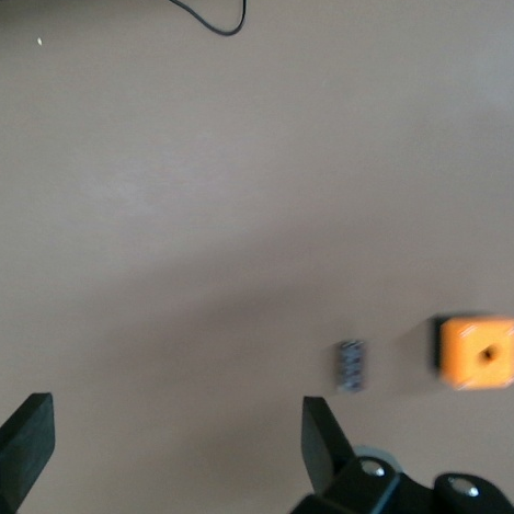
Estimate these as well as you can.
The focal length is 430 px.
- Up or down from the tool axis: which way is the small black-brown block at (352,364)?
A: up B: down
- B
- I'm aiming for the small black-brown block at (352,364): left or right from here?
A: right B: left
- A
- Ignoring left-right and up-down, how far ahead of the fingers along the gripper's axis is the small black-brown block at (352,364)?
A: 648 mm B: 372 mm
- B
